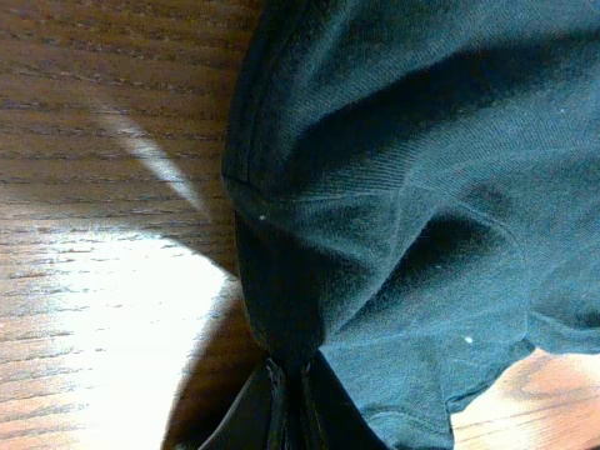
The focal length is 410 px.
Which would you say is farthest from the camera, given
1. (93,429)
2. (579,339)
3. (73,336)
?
(579,339)

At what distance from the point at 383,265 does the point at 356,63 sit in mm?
55

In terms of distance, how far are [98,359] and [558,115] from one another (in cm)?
13.7

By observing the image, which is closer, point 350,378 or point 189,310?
point 189,310

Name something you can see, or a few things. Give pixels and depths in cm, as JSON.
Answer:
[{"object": "dark fabric", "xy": [415, 188], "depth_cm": 10.4}]

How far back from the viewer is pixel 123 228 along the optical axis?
8.6 centimetres

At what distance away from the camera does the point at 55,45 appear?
6.4cm

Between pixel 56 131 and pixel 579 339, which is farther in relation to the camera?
pixel 579 339

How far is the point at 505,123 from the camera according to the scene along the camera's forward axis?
0.10 metres

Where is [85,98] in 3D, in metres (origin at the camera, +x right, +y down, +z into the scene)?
(-0.037, -0.022, 0.070)

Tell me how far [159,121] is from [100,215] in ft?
0.08

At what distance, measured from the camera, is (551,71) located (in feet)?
0.33

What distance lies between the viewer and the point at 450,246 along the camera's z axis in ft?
0.40

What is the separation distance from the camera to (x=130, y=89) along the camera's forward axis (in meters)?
0.07

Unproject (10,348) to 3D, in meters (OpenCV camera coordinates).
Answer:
(-0.067, 0.029, 0.092)

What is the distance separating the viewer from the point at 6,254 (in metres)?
0.08

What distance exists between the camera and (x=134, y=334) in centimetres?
10.3

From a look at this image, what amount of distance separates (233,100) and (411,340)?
11.0 cm
